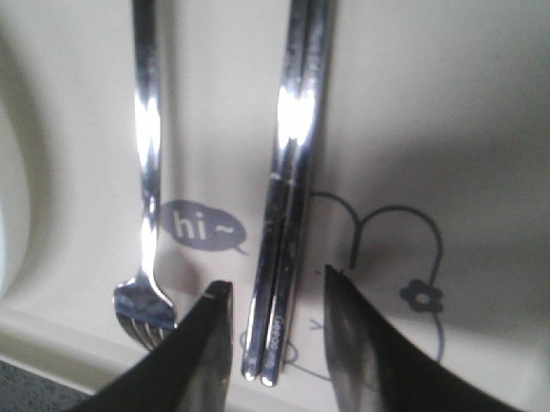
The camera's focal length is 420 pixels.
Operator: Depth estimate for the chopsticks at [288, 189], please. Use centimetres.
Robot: The depth is 12.2 centimetres.
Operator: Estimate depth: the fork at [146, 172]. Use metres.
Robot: It's roughly 0.134 metres from the lens.
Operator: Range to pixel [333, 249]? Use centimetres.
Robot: Pixel [333, 249] sits about 12.8 centimetres away.
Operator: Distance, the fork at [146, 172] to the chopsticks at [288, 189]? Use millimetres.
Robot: ~46 millimetres
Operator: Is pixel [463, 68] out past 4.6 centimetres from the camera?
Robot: yes
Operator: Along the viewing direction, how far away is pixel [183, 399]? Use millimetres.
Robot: Approximately 64 millimetres.
